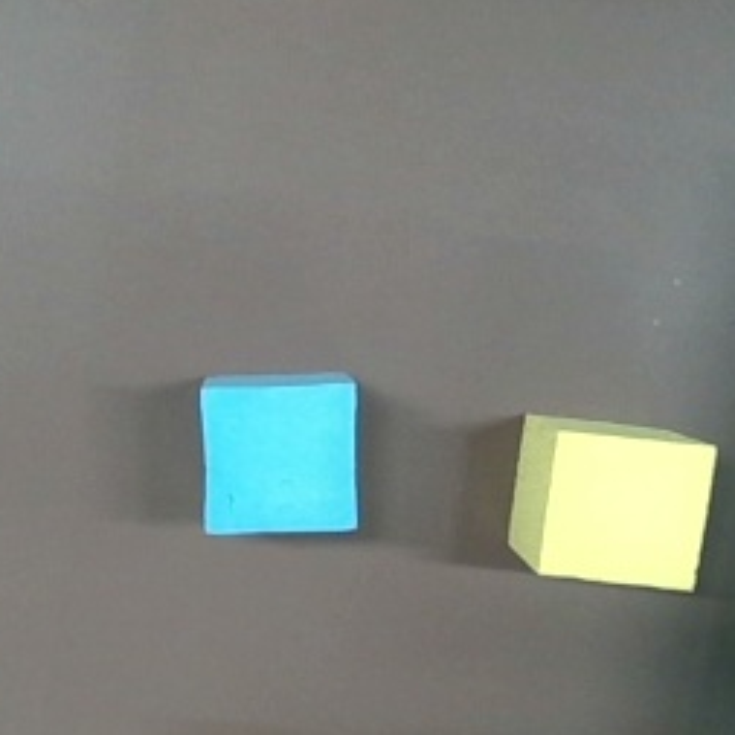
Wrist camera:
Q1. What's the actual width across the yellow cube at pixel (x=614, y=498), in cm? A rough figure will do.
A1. About 8 centimetres.

